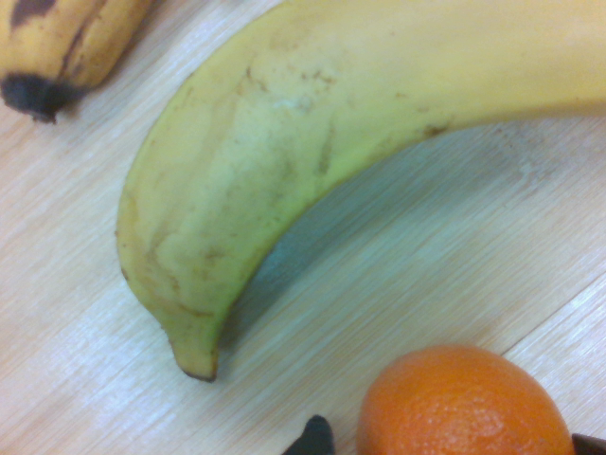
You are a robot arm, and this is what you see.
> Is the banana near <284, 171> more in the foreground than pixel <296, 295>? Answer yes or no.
Yes
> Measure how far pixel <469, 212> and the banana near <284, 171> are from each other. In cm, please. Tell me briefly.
The 3D distance between pixel <469, 212> and the banana near <284, 171> comes to 6.9 centimetres.
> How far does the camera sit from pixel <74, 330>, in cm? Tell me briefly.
Measured from the camera, pixel <74, 330> is 15.7 centimetres away.
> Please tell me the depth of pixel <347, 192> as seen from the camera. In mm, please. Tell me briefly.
In camera coordinates, pixel <347, 192> has a depth of 161 millimetres.
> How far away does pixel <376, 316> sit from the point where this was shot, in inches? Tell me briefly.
The estimated depth of pixel <376, 316> from the camera is 6.4 inches.
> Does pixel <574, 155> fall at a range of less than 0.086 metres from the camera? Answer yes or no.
No
